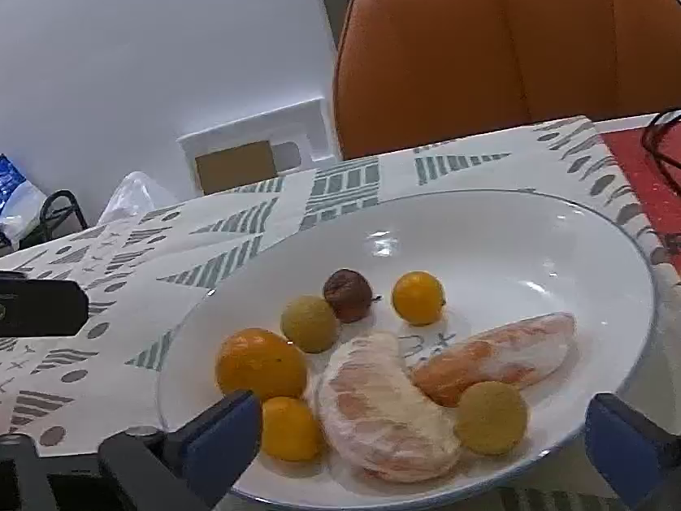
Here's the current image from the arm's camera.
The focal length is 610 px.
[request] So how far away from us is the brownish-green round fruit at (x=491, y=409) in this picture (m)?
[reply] Roughly 0.197 m.
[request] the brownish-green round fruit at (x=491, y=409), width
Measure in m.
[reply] roughly 0.024 m
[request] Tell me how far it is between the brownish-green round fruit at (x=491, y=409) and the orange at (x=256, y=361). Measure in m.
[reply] It's about 0.094 m.
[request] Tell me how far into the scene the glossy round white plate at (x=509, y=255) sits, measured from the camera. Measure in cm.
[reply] Looks like 28.9 cm.
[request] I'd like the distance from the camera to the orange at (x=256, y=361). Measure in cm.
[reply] Roughly 22.9 cm from the viewpoint.
